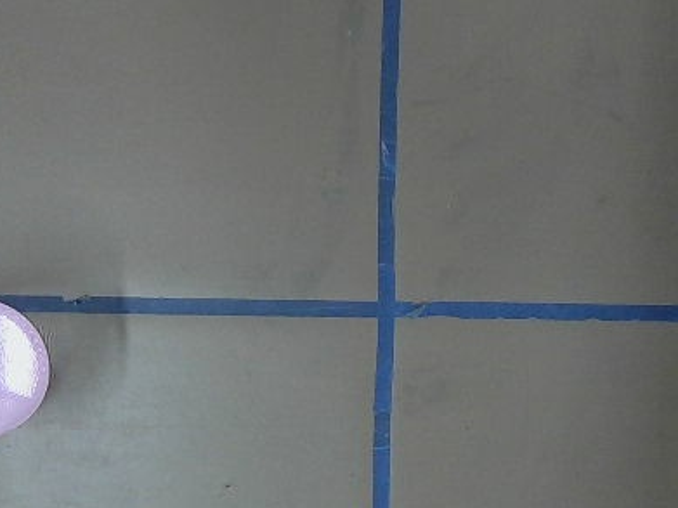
Seen from the camera, point 254,13 lies at a depth of forty-seven centimetres.
The camera sees point 429,28 at a depth of forty-seven centimetres.
The camera depth at point 607,144 is forty-seven centimetres.
Point 243,385 lies at roughly forty-eight centimetres from the camera.
The real-world distance between point 42,16 and point 254,13 is approximately twelve centimetres.
